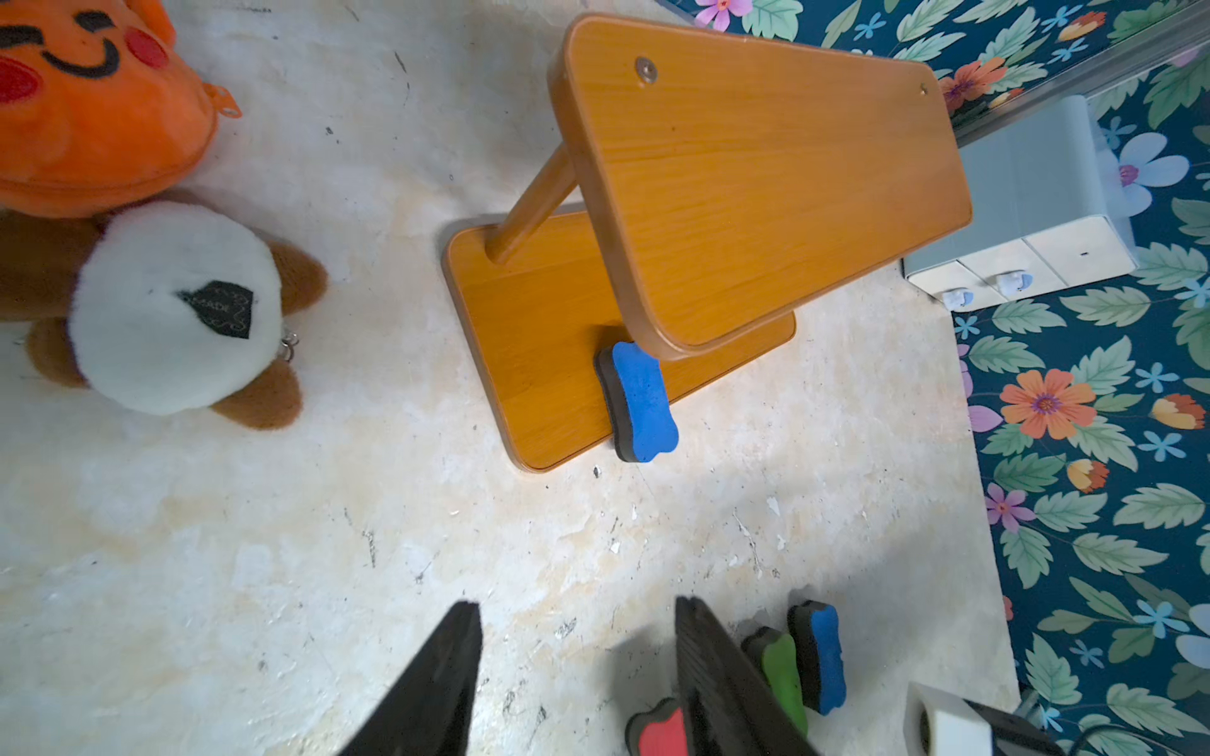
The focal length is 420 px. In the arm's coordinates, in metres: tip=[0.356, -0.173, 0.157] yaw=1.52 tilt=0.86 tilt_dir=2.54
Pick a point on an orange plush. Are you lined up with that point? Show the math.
Orange plush: at (107, 108)
Spot straight below the gripper: (439, 546)
Gap right in the image ≈ -0.126 m
Gap up in the image ≈ 0.140 m
Image right, in the arm's axes = (cos(yaw), sin(yaw)) = (cos(1.52), sin(1.52)) = (0.051, 0.999)
Image up, in the arm's axes = (-sin(yaw), cos(yaw)) = (-0.999, 0.051)
Move = gap right * image right + gap up * image up = -0.126 * (0.051, 0.999) + 0.140 * (-0.999, 0.051) = (-0.146, -0.119) m
Target = tip + move = (0.356, -0.173) + (-0.146, -0.119) = (0.210, -0.292) m
Length of the move = sqrt((-0.146)^2 + (-0.119)^2) = 0.188 m
Lined up (within 0.02 m)? 0.188 >= 0.02, so no
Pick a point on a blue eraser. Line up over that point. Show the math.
Blue eraser: at (645, 431)
Spot straight below the gripper: (439, 546)
Gap right in the image ≈ 0.107 m
Gap up in the image ≈ 0.058 m
Image right, in the arm's axes = (cos(yaw), sin(yaw)) = (cos(1.52), sin(1.52)) = (0.051, 0.999)
Image up, in the arm's axes = (-sin(yaw), cos(yaw)) = (-0.999, 0.051)
Move = gap right * image right + gap up * image up = 0.107 * (0.051, 0.999) + 0.058 * (-0.999, 0.051) = (-0.052, 0.110) m
Target = tip + move = (0.356, -0.173) + (-0.052, 0.110) = (0.304, -0.063) m
Length of the move = sqrt((-0.052)^2 + 0.110^2) = 0.122 m
Lined up before moving (within 0.02 m)? 0.122 >= 0.02, so no
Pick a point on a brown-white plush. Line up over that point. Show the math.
Brown-white plush: at (157, 300)
Spot straight below the gripper: (439, 546)
Gap right in the image ≈ -0.111 m
Gap up in the image ≈ 0.087 m
Image right, in the arm's axes = (cos(yaw), sin(yaw)) = (cos(1.52), sin(1.52)) = (0.051, 0.999)
Image up, in the arm's axes = (-sin(yaw), cos(yaw)) = (-0.999, 0.051)
Move = gap right * image right + gap up * image up = -0.111 * (0.051, 0.999) + 0.087 * (-0.999, 0.051) = (-0.093, -0.106) m
Target = tip + move = (0.356, -0.173) + (-0.093, -0.106) = (0.263, -0.279) m
Length of the move = sqrt((-0.093)^2 + (-0.106)^2) = 0.141 m
Lined up before moving (within 0.02 m)? 0.141 >= 0.02, so no
